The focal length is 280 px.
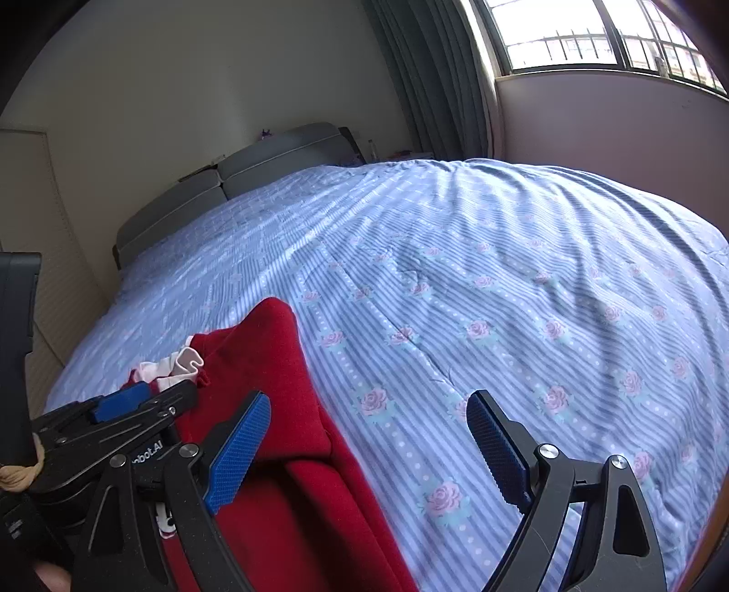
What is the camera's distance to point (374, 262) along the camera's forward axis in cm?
35.7

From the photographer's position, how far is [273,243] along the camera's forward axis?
0.542 meters

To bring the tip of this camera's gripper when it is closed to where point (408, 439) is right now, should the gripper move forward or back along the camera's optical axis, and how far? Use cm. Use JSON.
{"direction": "forward", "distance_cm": 4.2}

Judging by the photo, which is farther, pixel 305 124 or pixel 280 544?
pixel 305 124

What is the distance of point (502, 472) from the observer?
71 mm

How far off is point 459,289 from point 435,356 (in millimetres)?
89

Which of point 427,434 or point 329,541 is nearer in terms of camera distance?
point 329,541

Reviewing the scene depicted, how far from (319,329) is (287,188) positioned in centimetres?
121.2

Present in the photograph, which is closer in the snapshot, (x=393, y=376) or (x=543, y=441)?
(x=543, y=441)

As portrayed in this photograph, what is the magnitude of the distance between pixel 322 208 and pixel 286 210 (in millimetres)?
217

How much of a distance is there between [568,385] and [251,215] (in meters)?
1.233

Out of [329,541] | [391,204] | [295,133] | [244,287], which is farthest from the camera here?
[295,133]

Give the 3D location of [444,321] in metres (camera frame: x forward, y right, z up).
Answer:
(0.243, 0.067, -0.007)

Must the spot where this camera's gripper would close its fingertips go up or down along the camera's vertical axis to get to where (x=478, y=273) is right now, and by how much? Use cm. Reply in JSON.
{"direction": "up", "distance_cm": 7.9}

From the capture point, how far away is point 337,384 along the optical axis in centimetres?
22.0

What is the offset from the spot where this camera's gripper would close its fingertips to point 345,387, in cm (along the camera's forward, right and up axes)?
(8.6, -2.0, -2.2)

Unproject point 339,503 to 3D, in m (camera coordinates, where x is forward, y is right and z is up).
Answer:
(0.129, -0.016, -0.105)

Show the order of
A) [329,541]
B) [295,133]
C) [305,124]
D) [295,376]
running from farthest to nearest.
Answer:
[305,124] → [295,133] → [295,376] → [329,541]

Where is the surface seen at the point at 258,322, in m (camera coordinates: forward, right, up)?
(0.247, -0.103, -0.008)

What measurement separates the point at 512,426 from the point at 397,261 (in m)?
0.289

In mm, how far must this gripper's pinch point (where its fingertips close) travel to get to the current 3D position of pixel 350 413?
79

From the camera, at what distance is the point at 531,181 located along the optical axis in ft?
1.484

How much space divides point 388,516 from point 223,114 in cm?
235.2

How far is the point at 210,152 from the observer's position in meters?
1.578

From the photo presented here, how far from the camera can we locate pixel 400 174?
841 millimetres

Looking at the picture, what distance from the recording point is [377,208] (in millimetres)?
534

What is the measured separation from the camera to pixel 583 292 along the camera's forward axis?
212mm
